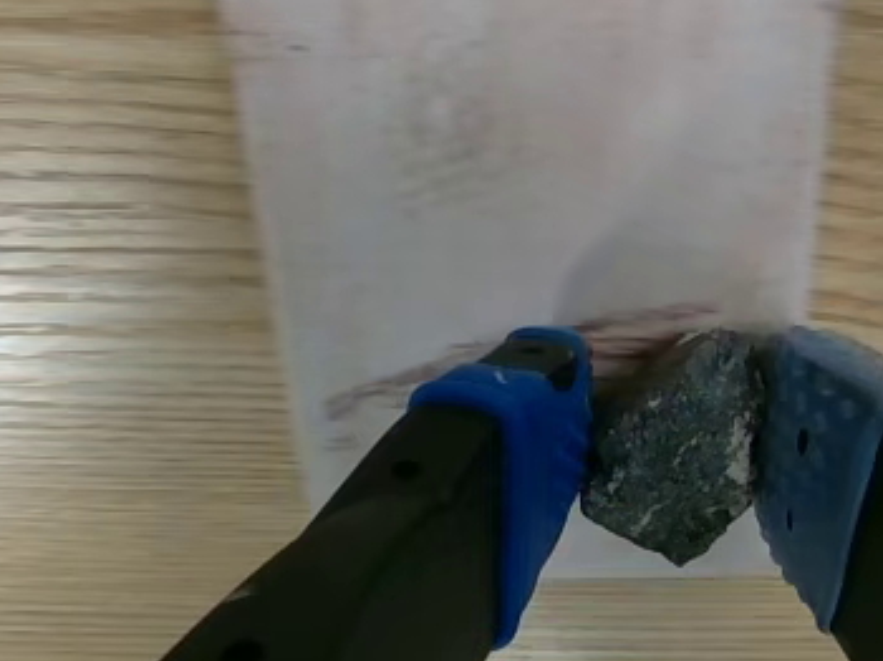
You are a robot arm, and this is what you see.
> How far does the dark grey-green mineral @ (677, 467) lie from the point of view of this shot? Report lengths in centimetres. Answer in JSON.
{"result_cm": 12.9}
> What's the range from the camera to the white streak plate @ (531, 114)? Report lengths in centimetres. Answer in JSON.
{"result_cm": 10.1}
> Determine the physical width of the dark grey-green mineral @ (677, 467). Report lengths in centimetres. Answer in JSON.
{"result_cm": 2.0}
